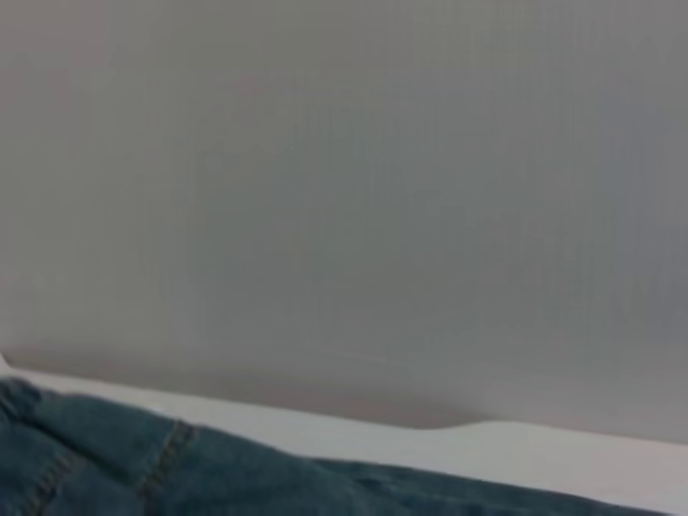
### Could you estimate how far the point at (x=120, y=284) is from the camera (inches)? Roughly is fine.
17 inches

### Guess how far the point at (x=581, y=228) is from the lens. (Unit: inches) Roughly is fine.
13 inches

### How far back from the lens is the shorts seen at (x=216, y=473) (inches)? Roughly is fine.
10 inches

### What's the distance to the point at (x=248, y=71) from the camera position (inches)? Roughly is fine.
14 inches

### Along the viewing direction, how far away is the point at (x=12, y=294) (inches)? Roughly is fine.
19 inches

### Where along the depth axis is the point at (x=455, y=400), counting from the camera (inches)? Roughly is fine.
15 inches

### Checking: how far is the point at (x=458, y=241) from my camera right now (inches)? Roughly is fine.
14 inches

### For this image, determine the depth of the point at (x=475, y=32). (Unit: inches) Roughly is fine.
12 inches

